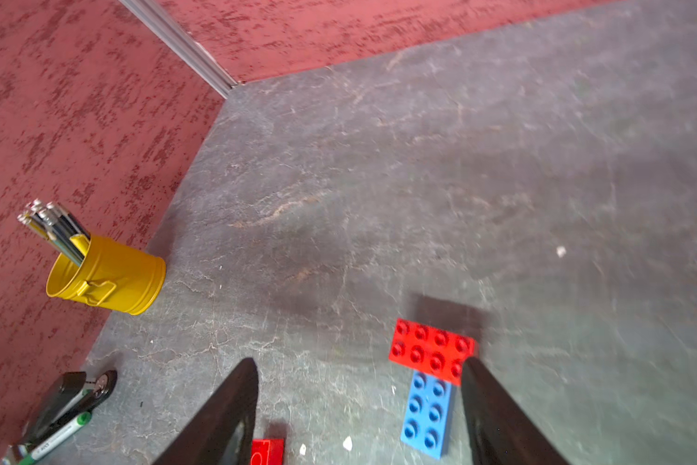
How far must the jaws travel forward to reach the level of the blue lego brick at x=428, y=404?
3.5 inches
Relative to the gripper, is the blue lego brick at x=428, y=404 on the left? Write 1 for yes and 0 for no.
0
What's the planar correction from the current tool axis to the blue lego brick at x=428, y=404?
right 2.1 inches; down 6.1 inches
